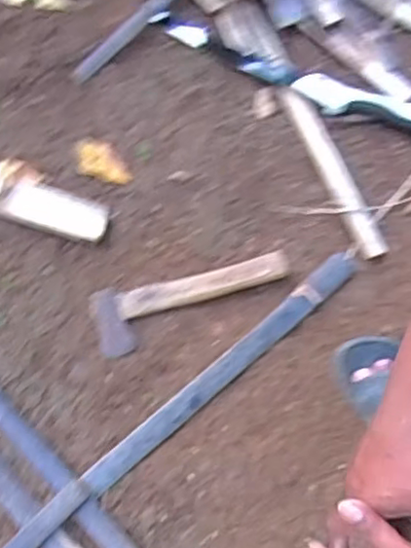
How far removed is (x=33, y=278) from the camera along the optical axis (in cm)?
86.3

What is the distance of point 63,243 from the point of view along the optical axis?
877 millimetres

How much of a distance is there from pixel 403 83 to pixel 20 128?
58.0cm

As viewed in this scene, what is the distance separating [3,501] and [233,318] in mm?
387

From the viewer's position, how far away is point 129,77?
3.305ft

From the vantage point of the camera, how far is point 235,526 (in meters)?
0.78

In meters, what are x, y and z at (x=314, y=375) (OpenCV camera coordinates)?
(0.144, 0.137, 0.854)

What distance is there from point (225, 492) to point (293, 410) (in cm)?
14.1

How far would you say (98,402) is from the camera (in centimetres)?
80.9

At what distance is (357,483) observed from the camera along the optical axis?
0.49 metres

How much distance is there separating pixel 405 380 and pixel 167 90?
26.95 inches

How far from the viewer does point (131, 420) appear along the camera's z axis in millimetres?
804

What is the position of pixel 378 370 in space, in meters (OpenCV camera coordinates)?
(0.224, 0.129, 0.846)

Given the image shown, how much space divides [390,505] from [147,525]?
0.39 m

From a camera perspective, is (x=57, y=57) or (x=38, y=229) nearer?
(x=38, y=229)

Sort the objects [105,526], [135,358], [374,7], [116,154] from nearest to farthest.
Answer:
[105,526], [135,358], [116,154], [374,7]

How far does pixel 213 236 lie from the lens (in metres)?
0.91

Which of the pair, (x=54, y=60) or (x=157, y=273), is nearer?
(x=157, y=273)

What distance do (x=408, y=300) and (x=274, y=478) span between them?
0.32 meters

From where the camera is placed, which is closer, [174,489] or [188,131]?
[174,489]

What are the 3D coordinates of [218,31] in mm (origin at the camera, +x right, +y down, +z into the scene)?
(16, -370, 1039)

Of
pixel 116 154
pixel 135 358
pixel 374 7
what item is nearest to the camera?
pixel 135 358

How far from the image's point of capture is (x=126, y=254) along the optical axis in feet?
2.90
